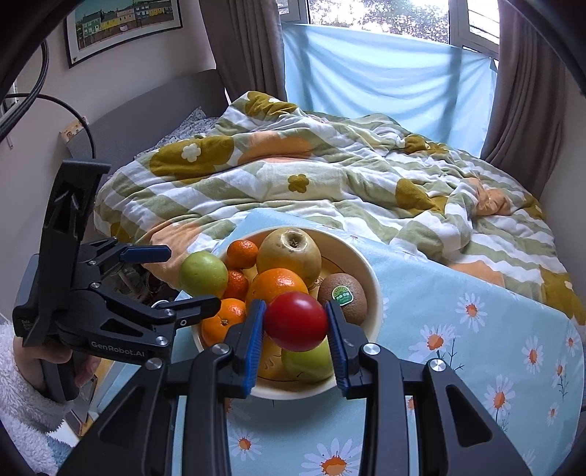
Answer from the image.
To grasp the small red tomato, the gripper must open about 0.032 m.
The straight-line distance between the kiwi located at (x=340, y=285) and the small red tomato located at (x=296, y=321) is 0.121 m.
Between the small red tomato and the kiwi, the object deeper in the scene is the kiwi.
